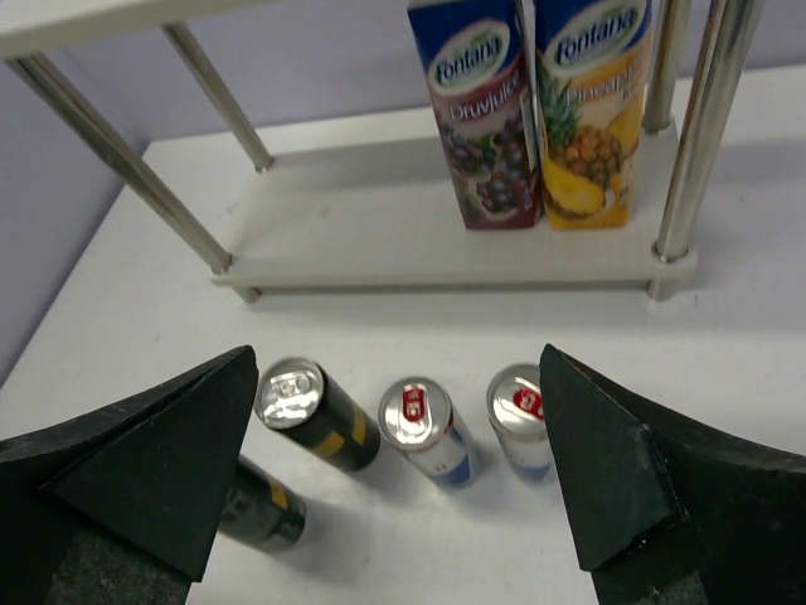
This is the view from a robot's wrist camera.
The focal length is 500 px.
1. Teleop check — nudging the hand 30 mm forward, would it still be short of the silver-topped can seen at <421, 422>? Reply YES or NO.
YES.
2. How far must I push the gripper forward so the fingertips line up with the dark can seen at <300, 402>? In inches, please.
3.4 in more.
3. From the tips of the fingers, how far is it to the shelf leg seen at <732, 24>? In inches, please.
10.0 in, roughly.
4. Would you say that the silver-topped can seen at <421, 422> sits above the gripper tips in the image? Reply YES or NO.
NO.
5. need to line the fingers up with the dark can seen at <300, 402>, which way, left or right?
Left.
